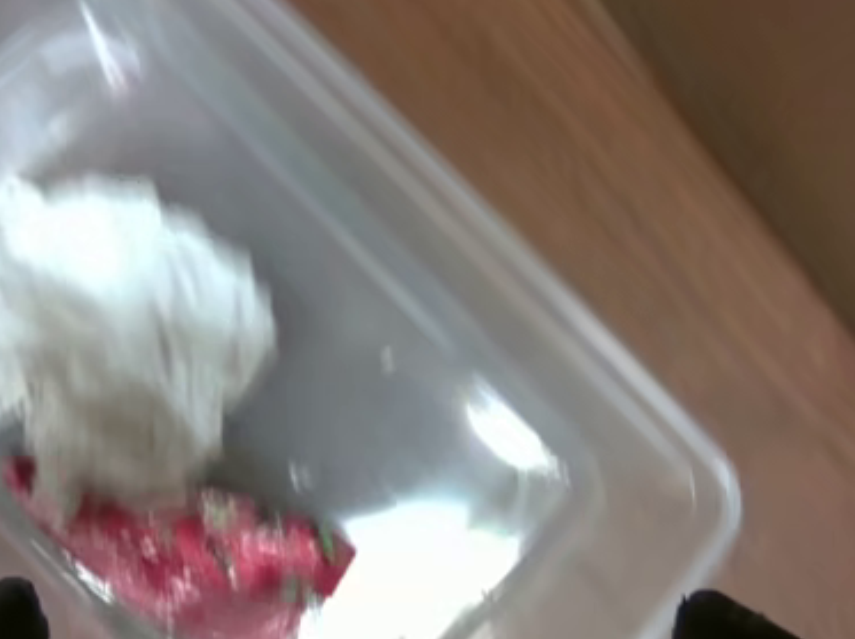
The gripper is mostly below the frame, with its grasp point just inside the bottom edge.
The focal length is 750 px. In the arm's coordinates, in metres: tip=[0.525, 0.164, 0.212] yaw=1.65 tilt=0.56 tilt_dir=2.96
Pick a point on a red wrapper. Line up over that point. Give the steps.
Red wrapper: at (218, 569)
Spot straight below the gripper: (274, 481)
Gap right in the picture ≈ -0.022 m
Gap up in the picture ≈ -0.031 m
Picture right, in the arm's axes = (cos(yaw), sin(yaw)) = (cos(1.65), sin(1.65)) = (-0.079, 0.997)
Picture up, in the arm's axes = (-sin(yaw), cos(yaw)) = (-0.997, -0.079)
Move = gap right * picture right + gap up * picture up = -0.022 * (-0.079, 0.997) + (-0.031) * (-0.997, -0.079) = (0.033, -0.019) m
Goal = tip + move = (0.525, 0.164) + (0.033, -0.019) = (0.558, 0.145) m
Distance to move = sqrt(0.033^2 + (-0.019)^2) = 0.038 m
Lined up to begin with (within 0.02 m)? 0.038 >= 0.02, so no
